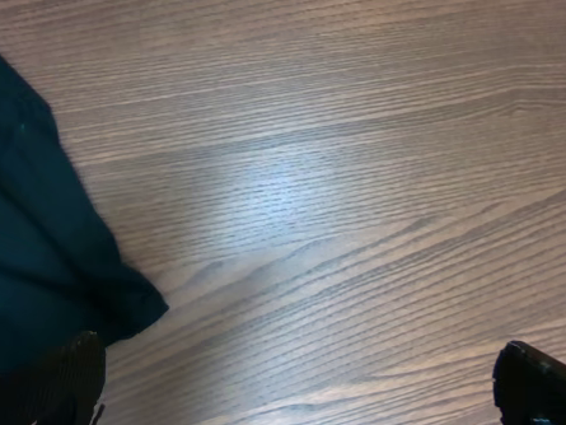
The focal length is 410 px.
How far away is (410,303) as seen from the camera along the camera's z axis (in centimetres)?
35.3

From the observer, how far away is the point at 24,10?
318 millimetres

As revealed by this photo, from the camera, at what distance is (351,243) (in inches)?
13.69

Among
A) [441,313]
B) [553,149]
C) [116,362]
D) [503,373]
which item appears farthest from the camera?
[553,149]

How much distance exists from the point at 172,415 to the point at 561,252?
1.227 ft

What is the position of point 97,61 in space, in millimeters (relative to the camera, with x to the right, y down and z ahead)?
(-143, -117, 324)

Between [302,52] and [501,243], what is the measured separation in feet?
0.816

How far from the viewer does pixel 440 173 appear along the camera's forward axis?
36.5 cm

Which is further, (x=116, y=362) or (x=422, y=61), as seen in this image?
(x=422, y=61)

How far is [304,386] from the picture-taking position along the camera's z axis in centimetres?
33.5

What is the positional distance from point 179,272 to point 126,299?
0.042 meters

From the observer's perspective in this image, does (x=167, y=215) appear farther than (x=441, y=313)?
No

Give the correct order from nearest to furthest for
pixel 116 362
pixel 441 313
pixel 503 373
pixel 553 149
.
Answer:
pixel 503 373 → pixel 116 362 → pixel 441 313 → pixel 553 149

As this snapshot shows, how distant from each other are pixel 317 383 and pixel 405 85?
0.877 feet

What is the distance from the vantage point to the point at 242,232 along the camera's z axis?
13.15 inches

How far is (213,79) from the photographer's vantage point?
337 mm

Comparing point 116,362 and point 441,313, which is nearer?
point 116,362

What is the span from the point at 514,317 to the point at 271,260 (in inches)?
9.11

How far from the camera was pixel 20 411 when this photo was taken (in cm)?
7.0

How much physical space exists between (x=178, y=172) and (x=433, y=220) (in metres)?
0.221

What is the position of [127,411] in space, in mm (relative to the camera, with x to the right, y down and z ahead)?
(-116, 149, 313)

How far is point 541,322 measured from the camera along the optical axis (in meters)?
0.372

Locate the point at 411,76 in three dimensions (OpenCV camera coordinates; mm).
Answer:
(116, -122, 365)
